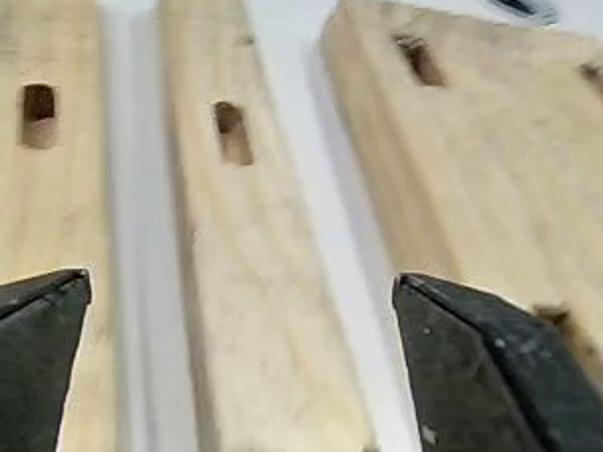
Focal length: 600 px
Which is closer: the point at column 128, row 265, the point at column 434, row 58? Reply in plain English.

Closer: the point at column 128, row 265

Which is closer: the point at column 237, row 231, the point at column 389, row 216? Reply in plain English.

Closer: the point at column 237, row 231

Which is closer: the point at column 524, row 58, the point at column 196, row 206? Reply in plain English.

Closer: the point at column 196, row 206

What's the range from the camera to the point at column 552, row 114? [millimeters] Reply in plain English.

The depth is 246 mm.

